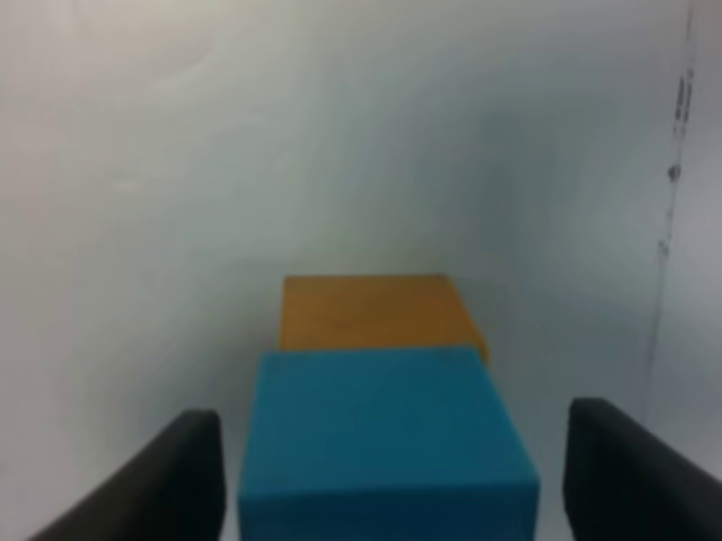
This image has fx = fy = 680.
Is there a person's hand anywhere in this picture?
No, none is visible.

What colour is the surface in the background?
The surface is a pale, silvery grey.

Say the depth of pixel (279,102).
15.5 cm

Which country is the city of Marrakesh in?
Morocco

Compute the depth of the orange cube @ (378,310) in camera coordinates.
15.6 cm

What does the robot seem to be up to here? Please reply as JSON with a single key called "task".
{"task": "handling blocks, possibly stacking one on another"}

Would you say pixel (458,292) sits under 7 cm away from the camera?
No

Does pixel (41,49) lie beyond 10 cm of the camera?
Yes

